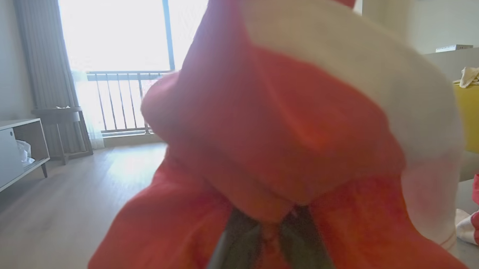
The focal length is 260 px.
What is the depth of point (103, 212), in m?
1.468
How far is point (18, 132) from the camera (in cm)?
184.0
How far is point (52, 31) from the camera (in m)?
2.646
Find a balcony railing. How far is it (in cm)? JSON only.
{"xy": [121, 86], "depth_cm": 329.8}
